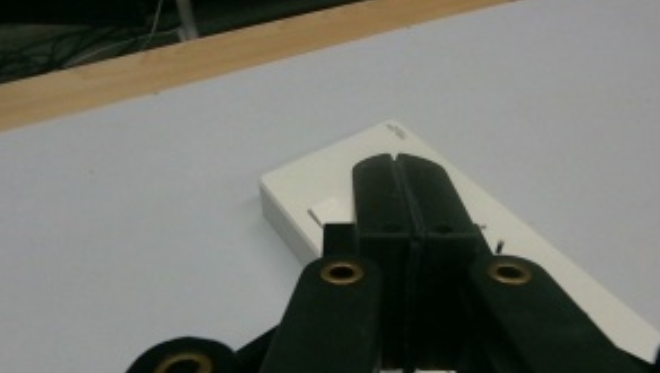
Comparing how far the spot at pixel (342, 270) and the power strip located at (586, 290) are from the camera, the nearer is the spot at pixel (342, 270).
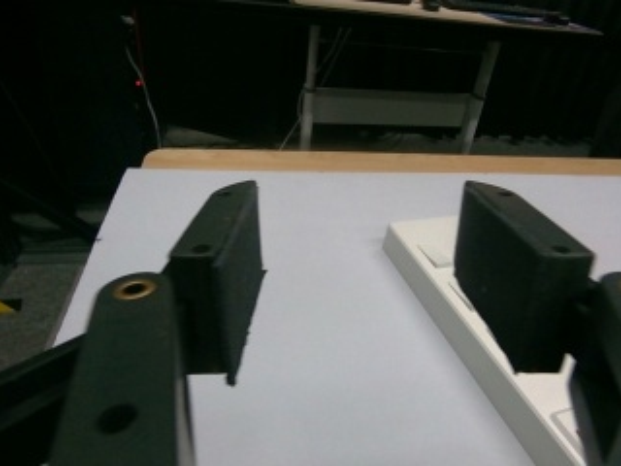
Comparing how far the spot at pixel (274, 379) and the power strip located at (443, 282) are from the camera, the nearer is the spot at pixel (274, 379).
